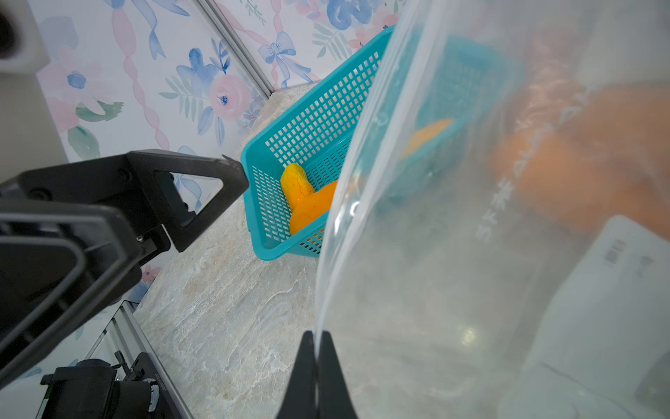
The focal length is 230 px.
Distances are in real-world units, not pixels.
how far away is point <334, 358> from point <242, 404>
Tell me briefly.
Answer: ~34.2cm
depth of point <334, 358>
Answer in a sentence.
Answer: The camera is 7.8cm from point <334, 358>.
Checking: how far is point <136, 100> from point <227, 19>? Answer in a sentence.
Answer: I get 32.9cm.
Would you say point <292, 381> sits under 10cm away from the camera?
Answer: Yes.
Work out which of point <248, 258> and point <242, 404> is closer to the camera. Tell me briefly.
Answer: Going with point <242, 404>.
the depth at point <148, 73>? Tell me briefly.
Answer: About 58.1cm.
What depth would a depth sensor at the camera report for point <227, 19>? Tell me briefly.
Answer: Depth: 66.5cm.
